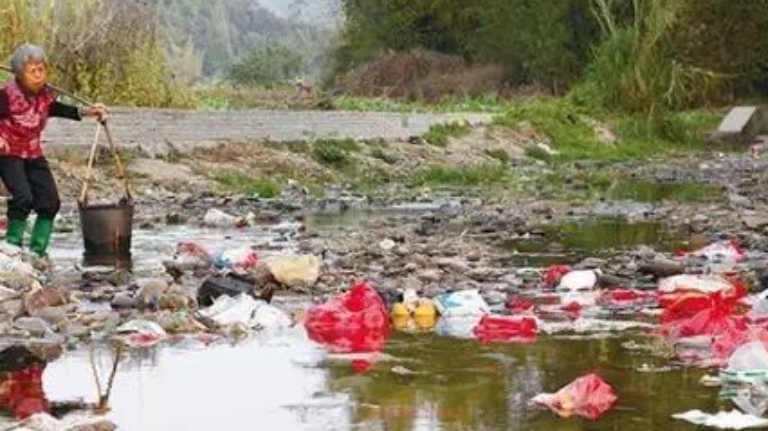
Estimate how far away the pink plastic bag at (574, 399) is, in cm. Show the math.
Edges: (536, 405), (601, 377)
Physical size ≈ 26.2 cm
Size in pixels = √((601 - 536)² + (405 - 377)²) = 71 px
Focal length ≈ 1730 px
Distance = focal length · physical size / size in pixels = 1730 · 26.2 / 71 = 638.4 cm
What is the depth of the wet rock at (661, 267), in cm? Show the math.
Edges: (640, 273), (680, 263)
Physical size ≈ 25.5 cm
Size in pixels = √((680 - 640)² + (273 - 263)²) = 41 px
Distance = focal length · physical size / size in pixels = 1730 · 25.5 / 41 = 1076.0 cm
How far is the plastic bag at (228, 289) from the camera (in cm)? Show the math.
Edges: (196, 297), (254, 282)
Physical size ≈ 33.3 cm
Size in pixels = √((254 - 196)² + (297 - 282)²) = 60 px
Distance = focal length · physical size / size in pixels = 1730 · 33.3 / 60 = 960.1 cm
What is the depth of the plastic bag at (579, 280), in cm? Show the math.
Edges: (558, 283), (597, 280)
Physical size ≈ 23.0 cm
Size in pixels = √((597 - 558)² + (283 - 280)²) = 39 px
Distance = focal length · physical size / size in pixels = 1730 · 23.0 / 39 = 1020.3 cm
